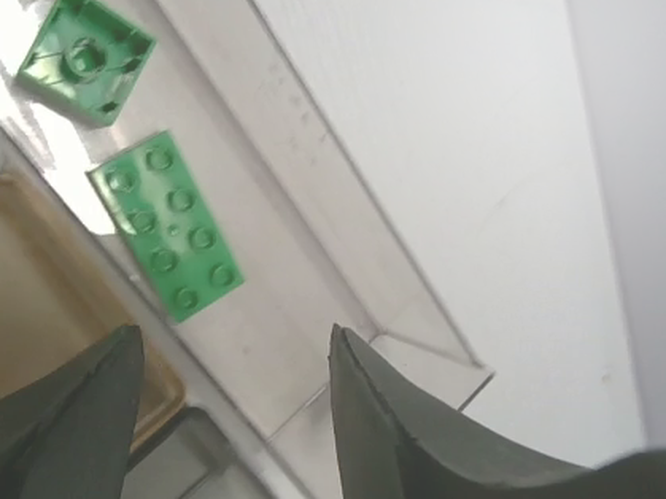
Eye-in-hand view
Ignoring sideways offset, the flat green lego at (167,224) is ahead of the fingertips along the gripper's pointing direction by 7.0 cm.
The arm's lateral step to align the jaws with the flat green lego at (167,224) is 2.7 cm to the left.
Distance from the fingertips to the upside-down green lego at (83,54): 10.6 cm.
